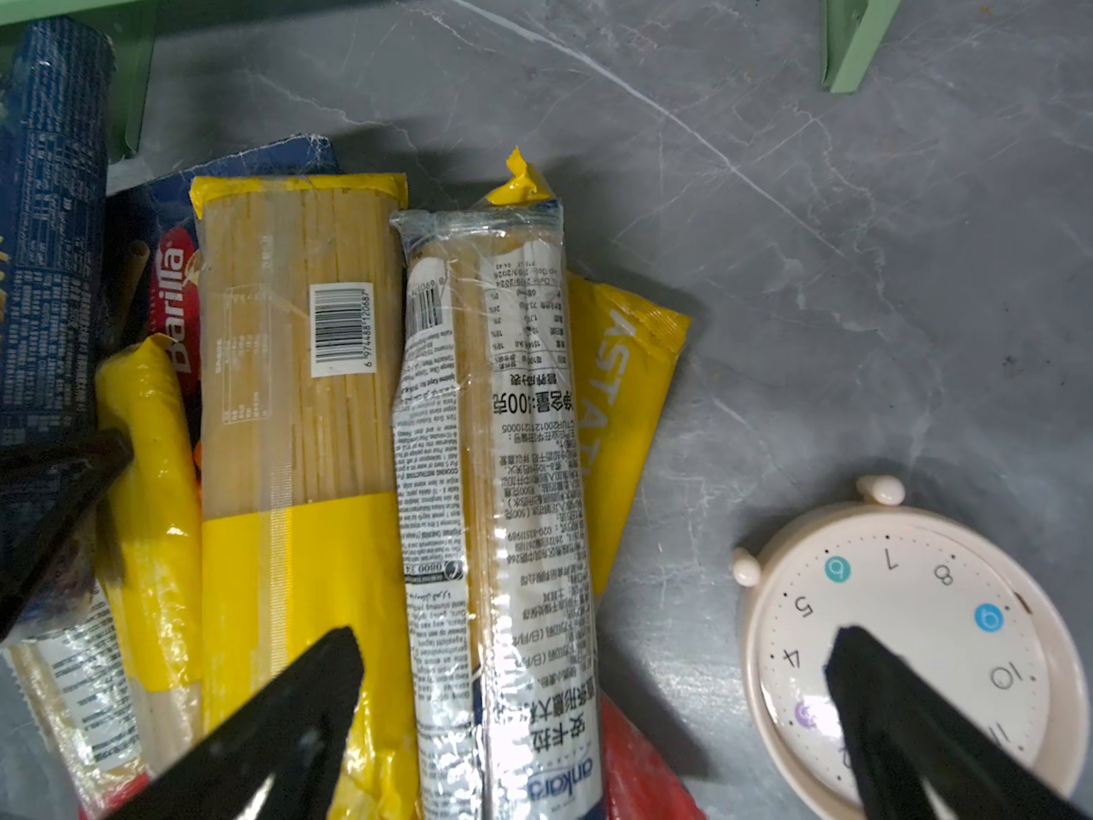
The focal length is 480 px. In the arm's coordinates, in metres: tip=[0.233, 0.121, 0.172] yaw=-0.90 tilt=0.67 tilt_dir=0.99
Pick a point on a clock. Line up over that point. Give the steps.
Clock: at (912, 595)
Going straight down, the gripper lands at: (659, 531)
Error right in the picture: about 0.106 m
Error up in the picture: about -0.018 m
Picture right, in the arm's axes = (cos(yaw), sin(yaw)) = (cos(-0.90), sin(-0.90)) = (0.622, -0.783)
Picture up, in the arm's axes = (-sin(yaw), cos(yaw)) = (0.783, 0.622)
Move = error right * picture right + error up * picture up = 0.106 * (0.622, -0.783) + (-0.018) * (0.783, 0.622) = (0.052, -0.094) m
Target = tip + move = (0.233, 0.121) + (0.052, -0.094) = (0.285, 0.027) m
Distance to move = sqrt(0.052^2 + (-0.094)^2) = 0.107 m
Already lined up (within 0.02 m)? 0.107 >= 0.02, so no
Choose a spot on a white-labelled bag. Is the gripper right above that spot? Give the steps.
White-labelled bag: at (491, 484)
Going straight down, the gripper lands at: (659, 531)
Error right in the picture: about -0.056 m
Error up in the picture: about 0.026 m
Picture right, in the arm's axes = (cos(yaw), sin(yaw)) = (cos(-0.90), sin(-0.90)) = (0.622, -0.783)
Picture up, in the arm's axes = (-sin(yaw), cos(yaw)) = (0.783, 0.622)
Move = error right * picture right + error up * picture up = -0.056 * (0.622, -0.783) + 0.026 * (0.783, 0.622) = (-0.014, 0.060) m
Target = tip + move = (0.233, 0.121) + (-0.014, 0.060) = (0.219, 0.181) m
Distance to move = sqrt((-0.014)^2 + 0.060^2) = 0.062 m
Lined up (within 0.02 m)? 0.062 >= 0.02, so no
